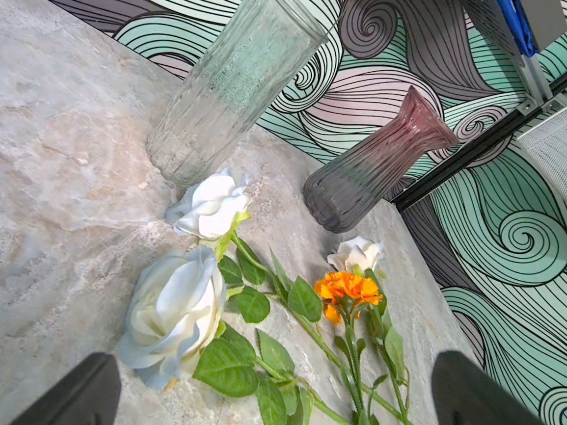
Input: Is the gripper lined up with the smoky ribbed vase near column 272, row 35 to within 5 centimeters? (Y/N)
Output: N
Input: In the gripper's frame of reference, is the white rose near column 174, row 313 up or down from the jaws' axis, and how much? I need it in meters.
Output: The up/down move of the end effector in its own frame that lines it up with the white rose near column 174, row 313 is 0.073 meters down.
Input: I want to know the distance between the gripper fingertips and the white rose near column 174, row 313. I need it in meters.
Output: I'd put it at 0.129 meters.
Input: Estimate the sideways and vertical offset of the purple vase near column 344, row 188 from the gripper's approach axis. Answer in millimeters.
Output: You'd move 105 millimeters to the right and 145 millimeters down.
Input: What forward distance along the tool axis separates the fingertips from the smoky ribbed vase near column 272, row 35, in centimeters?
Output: 22.8 centimeters in the pointing direction.
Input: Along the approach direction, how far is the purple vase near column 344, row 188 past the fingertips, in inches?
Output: About 14.7 inches.
